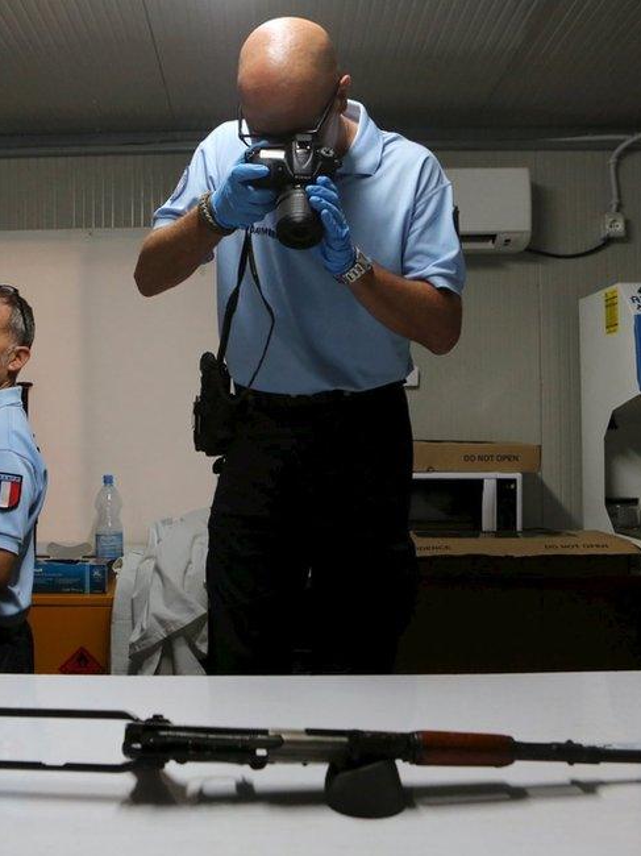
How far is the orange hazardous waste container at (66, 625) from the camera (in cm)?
249.0
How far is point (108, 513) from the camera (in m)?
3.080
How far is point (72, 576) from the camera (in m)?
2.543
